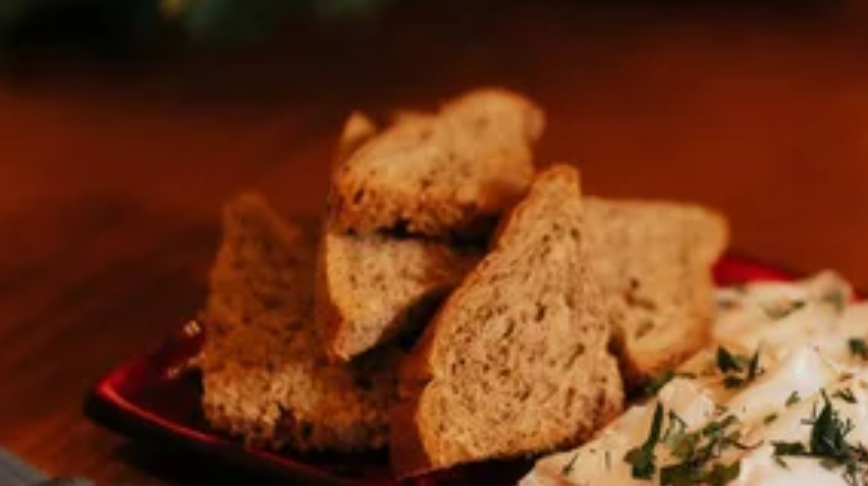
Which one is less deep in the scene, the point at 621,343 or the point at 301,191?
point at 621,343
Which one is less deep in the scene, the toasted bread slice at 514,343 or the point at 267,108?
toasted bread slice at 514,343
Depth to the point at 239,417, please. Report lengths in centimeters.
98.5
